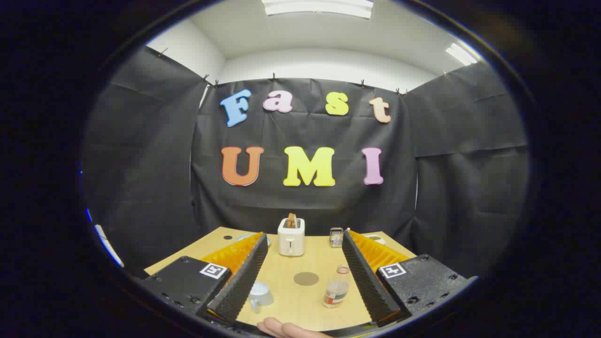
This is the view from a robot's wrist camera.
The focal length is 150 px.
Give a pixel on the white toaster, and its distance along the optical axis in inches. [291, 236], 24.8in
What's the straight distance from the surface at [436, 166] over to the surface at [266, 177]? 49.7in
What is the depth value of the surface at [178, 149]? 33.0in
